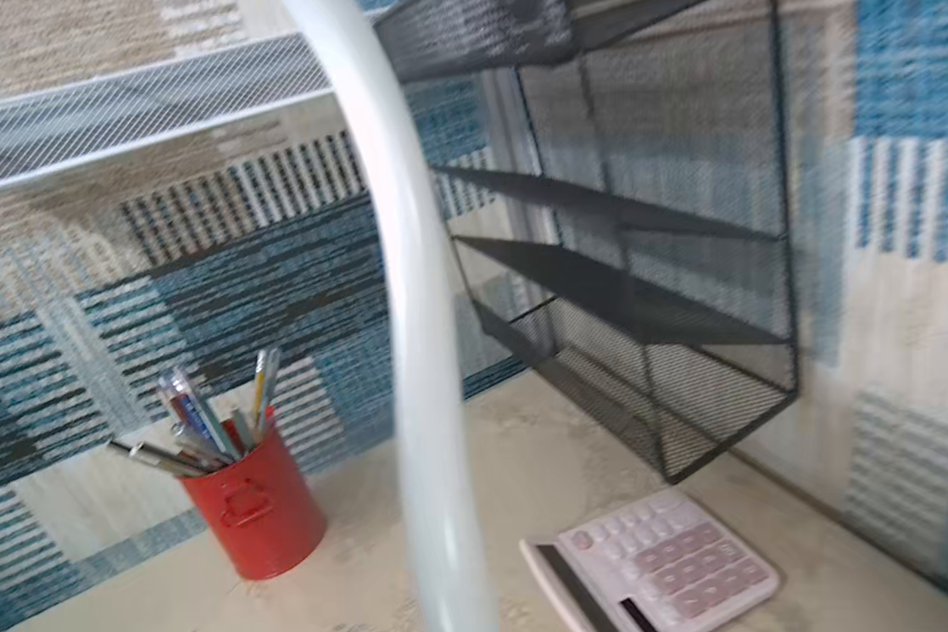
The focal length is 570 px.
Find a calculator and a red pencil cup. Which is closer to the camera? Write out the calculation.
Calculator: pixel (653, 574), depth: about 40.0 cm
Red pencil cup: pixel (257, 503), depth: about 50.1 cm
Depths: 40.0 < 50.1
Answer: calculator
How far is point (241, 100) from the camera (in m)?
0.53
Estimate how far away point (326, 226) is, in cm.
63.9
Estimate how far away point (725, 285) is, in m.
0.45
